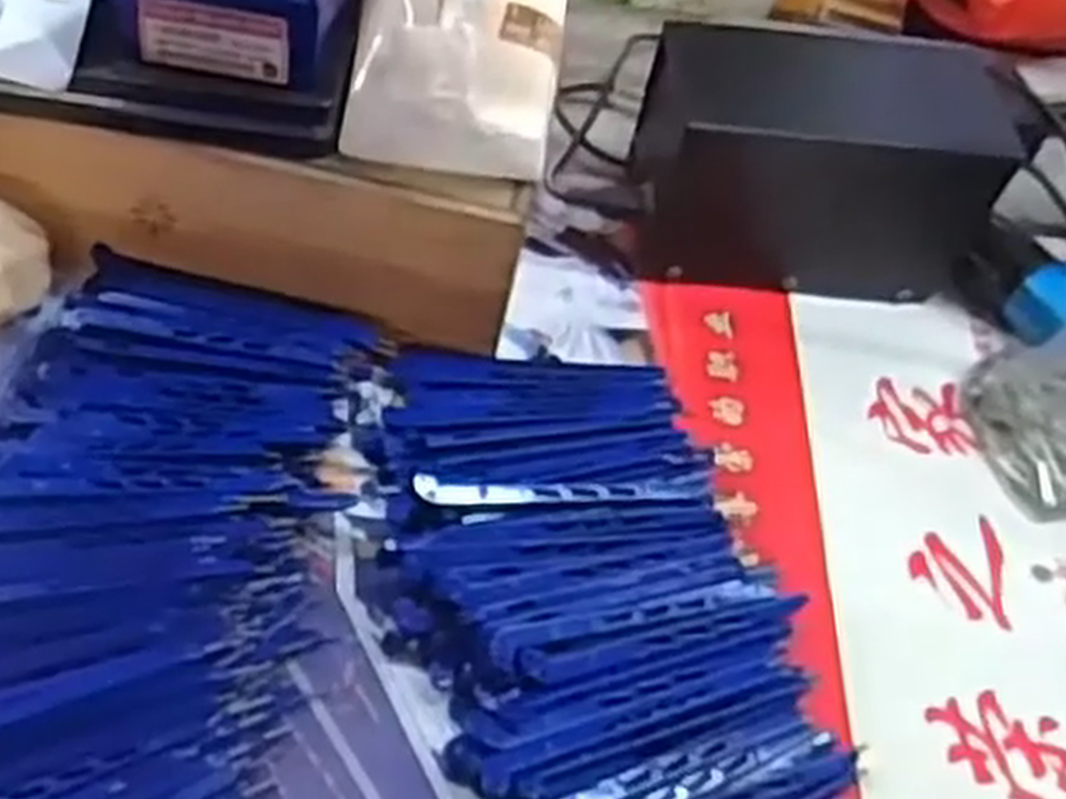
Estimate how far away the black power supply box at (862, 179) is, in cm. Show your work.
Edge pixels: (638, 112), (1034, 154)
Real span ≈ 20.3 cm
Span in the image = √((1034 − 638)² + (154 − 112)²) = 398 px
Focal length ≈ 1310 px
Distance from the camera = focal length × real span ÷ span in the image = 1310 × 20.3 ÷ 398 = 66.8 cm
